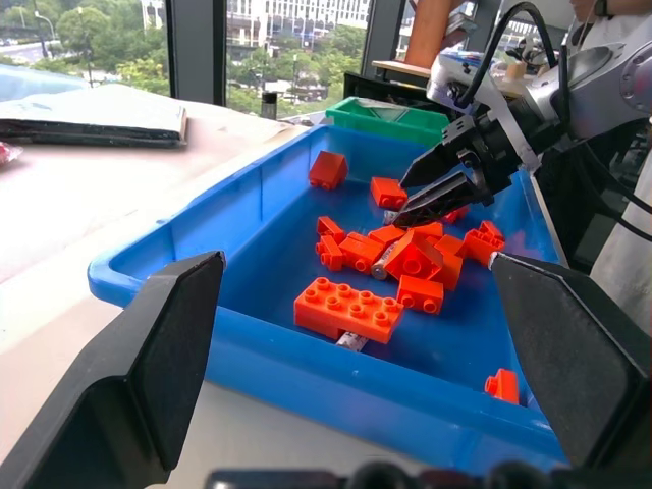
How wide is the hollow orange toy brick at column 329, row 308 where the fingers would close on it, in cm? 2.9
So how long's the hollow orange toy brick at column 329, row 308, in cm? 6.0
Looking at this photo, what's the depth of the hollow orange toy brick at column 329, row 308, in cm? 23.5
